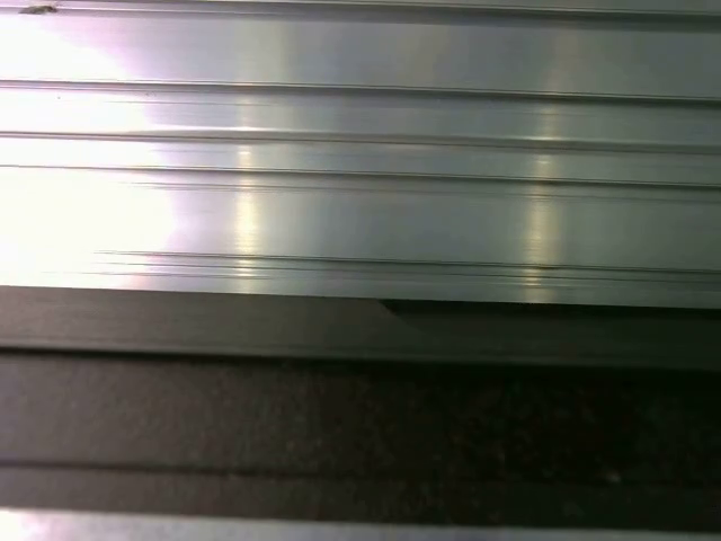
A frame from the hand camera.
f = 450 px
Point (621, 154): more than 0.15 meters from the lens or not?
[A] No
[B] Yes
[B] Yes

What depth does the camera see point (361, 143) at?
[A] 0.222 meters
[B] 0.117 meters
[A] 0.222 meters

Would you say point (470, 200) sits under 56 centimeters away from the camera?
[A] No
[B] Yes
[B] Yes

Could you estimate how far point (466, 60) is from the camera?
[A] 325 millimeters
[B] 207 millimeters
[B] 207 millimeters

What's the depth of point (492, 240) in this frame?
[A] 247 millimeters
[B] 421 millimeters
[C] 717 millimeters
[A] 247 millimeters

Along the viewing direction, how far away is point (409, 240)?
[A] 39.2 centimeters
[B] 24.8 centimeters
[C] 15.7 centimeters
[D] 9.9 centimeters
[B] 24.8 centimeters

